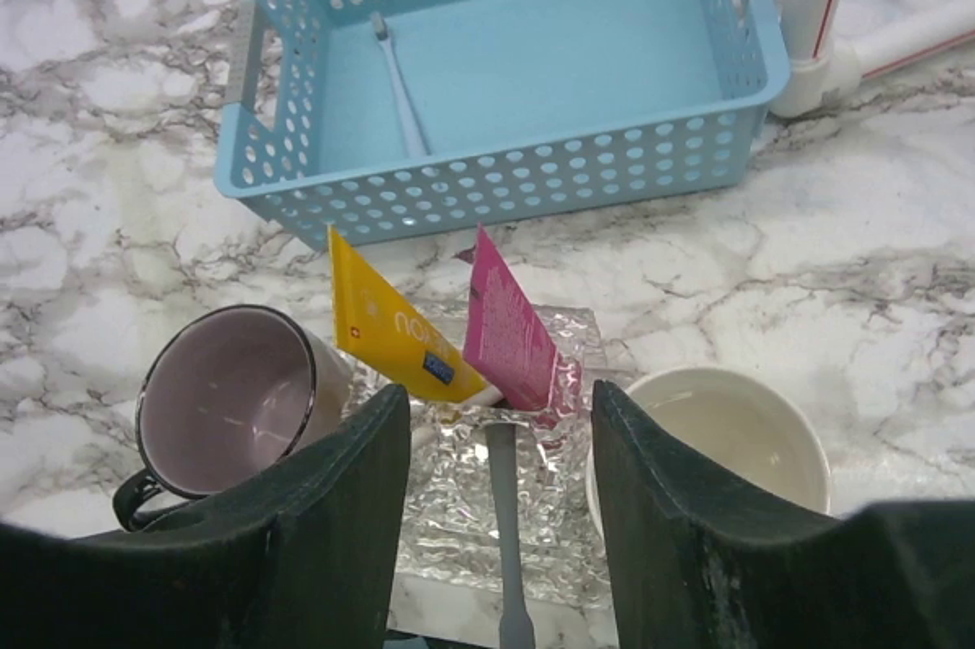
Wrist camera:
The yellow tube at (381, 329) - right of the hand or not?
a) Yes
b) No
b
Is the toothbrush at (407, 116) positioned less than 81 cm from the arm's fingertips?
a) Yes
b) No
a
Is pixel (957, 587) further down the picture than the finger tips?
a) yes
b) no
a
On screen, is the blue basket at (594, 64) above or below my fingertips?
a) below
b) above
b
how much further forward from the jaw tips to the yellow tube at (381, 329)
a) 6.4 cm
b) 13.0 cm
a
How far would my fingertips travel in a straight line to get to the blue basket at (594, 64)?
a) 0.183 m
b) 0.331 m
b
